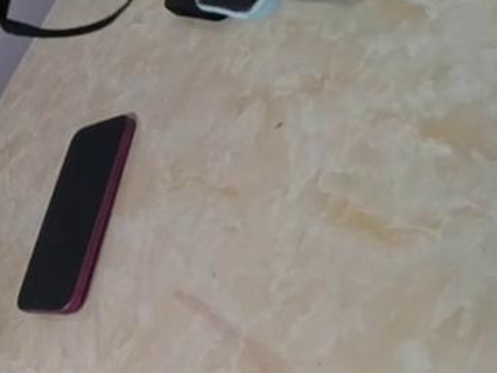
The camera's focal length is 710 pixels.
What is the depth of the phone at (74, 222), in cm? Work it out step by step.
Actual span: about 14.6 cm
Edges: (47, 312), (106, 120)
Apparent span = sqrt((106 - 47)^2 + (312 - 120)^2) = 201 px
Depth = focal length * actual span / apparent span = 710 * 14.6 / 201 = 51.6 cm
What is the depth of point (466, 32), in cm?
30.0
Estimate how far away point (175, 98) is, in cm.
46.5
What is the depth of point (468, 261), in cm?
26.5
